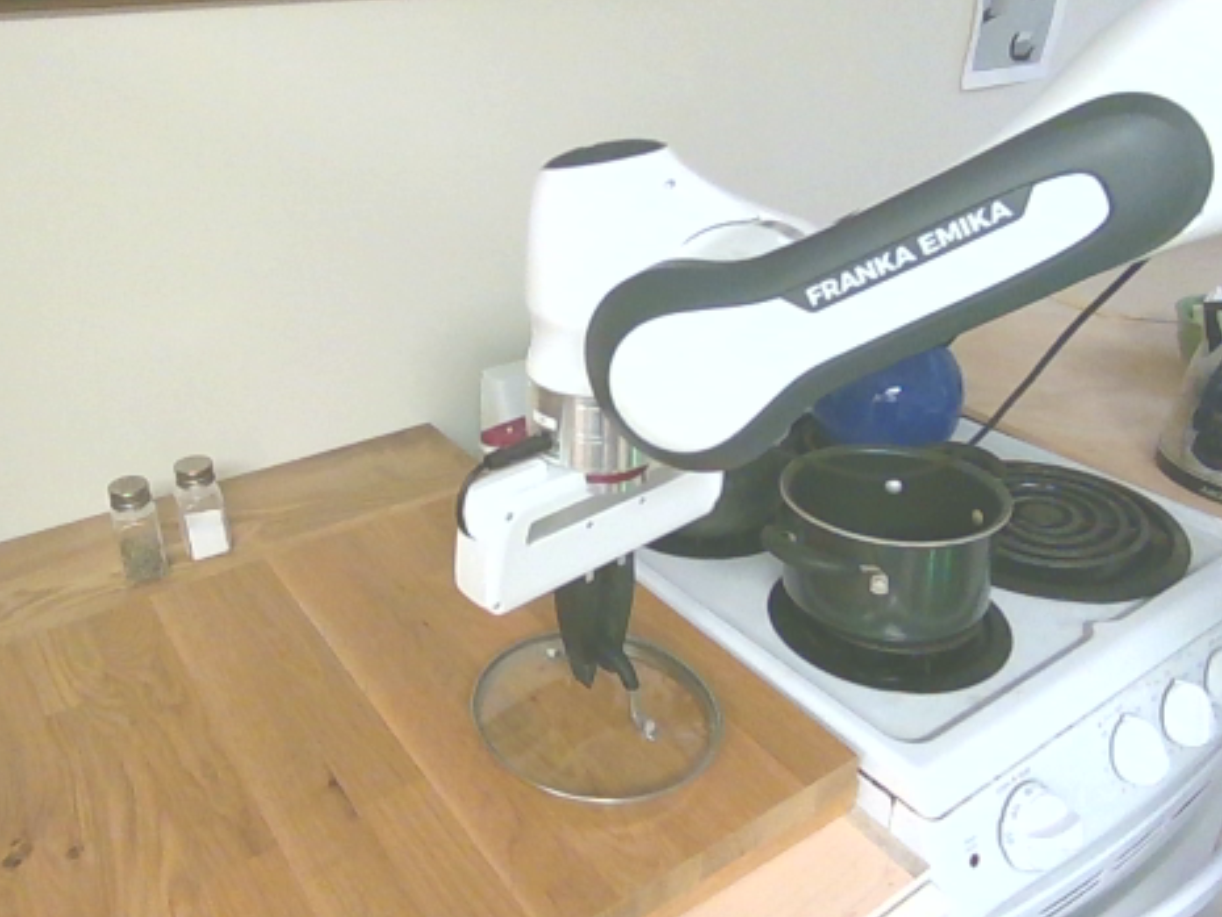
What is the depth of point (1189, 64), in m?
0.388
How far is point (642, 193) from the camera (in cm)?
54.4
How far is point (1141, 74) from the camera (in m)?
0.392
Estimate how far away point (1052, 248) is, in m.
0.399
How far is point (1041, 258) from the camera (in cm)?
40.1
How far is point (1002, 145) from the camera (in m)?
0.407
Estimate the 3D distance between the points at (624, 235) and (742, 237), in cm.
6.2
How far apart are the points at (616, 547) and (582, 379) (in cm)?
12.8
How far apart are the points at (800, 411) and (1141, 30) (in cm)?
19.5
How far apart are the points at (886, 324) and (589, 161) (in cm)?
19.4
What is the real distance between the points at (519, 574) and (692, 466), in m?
0.162
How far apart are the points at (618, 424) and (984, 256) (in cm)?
16.9
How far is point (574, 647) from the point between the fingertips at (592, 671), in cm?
2.9
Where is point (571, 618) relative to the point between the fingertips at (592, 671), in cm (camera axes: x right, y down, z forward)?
-1.6, -4.2, -3.2
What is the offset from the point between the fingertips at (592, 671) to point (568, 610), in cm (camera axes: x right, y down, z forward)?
-1.8, -4.7, -3.4
